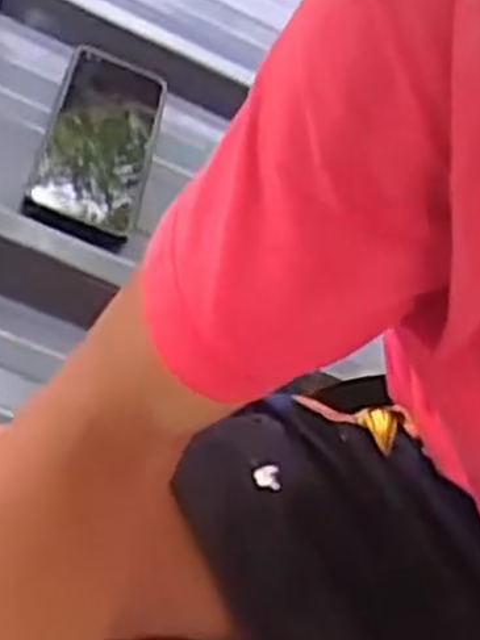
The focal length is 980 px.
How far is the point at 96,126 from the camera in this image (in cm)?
74.5

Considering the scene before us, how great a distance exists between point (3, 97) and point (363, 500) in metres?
0.401

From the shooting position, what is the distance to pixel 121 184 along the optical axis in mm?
723

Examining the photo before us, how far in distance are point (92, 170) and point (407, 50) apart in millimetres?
507

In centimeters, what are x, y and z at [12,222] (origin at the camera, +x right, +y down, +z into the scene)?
(-15.1, -6.5, 65.2)

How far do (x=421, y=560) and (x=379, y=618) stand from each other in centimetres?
3.9

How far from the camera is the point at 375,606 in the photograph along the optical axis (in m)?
0.566

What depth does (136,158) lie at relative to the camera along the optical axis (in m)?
0.744

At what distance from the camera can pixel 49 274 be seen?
0.645m

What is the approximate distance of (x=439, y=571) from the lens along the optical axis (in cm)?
56.9

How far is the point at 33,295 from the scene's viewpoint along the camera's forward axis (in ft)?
2.109

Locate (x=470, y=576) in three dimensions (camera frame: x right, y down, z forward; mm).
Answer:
(129, 141, 569)

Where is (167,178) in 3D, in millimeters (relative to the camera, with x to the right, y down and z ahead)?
(-55, -109, 745)

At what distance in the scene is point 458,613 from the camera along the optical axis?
0.569 metres

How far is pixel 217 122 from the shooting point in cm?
79.7
